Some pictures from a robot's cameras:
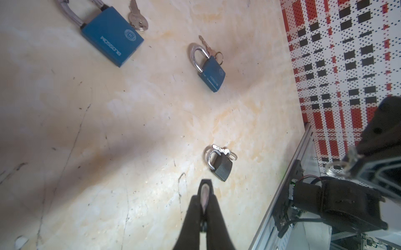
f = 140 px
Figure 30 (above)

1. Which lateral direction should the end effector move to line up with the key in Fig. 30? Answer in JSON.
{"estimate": "left"}
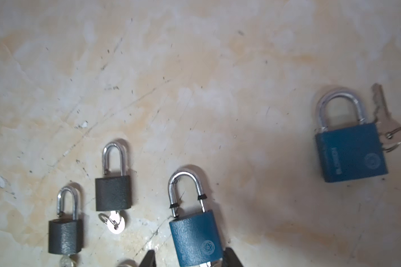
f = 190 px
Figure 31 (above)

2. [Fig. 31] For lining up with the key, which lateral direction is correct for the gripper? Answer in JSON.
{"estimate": "right"}
